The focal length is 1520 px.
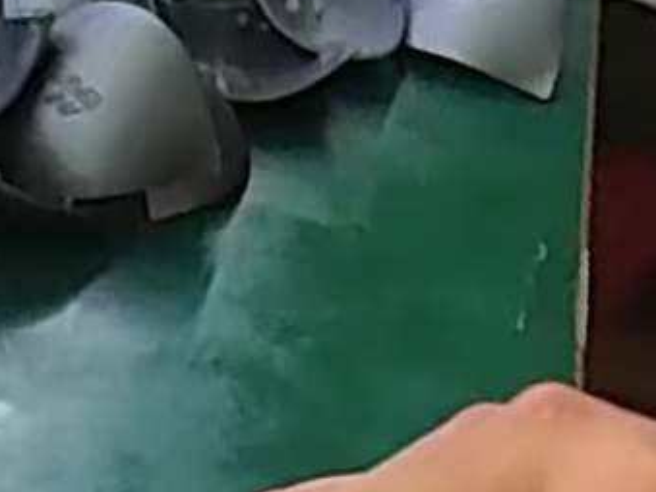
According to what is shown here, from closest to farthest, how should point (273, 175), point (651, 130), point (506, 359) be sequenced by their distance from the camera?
point (506, 359) < point (273, 175) < point (651, 130)

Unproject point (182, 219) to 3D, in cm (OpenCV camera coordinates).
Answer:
(-3.9, -0.7, 40.6)

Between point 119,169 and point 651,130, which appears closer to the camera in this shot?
point 119,169

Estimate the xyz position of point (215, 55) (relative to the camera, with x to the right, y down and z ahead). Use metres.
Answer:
(-0.035, -0.058, 0.469)

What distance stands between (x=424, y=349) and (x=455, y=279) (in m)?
0.034

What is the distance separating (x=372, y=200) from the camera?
43.7 centimetres

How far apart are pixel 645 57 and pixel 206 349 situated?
577 mm

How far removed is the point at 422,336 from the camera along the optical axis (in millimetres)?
386

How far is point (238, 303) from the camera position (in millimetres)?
385

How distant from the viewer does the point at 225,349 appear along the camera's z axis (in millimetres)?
371

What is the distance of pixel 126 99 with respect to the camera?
1.284 ft

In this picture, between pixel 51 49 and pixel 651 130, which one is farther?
pixel 651 130

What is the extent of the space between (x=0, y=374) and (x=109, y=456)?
0.037m

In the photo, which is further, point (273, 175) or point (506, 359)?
point (273, 175)

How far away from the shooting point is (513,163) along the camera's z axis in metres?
0.465

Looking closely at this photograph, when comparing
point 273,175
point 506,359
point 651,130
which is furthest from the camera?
point 651,130

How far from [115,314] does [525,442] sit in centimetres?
15.6

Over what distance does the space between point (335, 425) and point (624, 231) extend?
0.660 meters

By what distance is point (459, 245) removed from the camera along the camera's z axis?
0.425 m

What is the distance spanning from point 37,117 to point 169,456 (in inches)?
4.16

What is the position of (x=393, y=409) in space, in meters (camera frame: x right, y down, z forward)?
(0.016, 0.039, 0.364)

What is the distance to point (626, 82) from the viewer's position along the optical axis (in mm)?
901

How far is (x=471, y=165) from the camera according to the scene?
461 mm
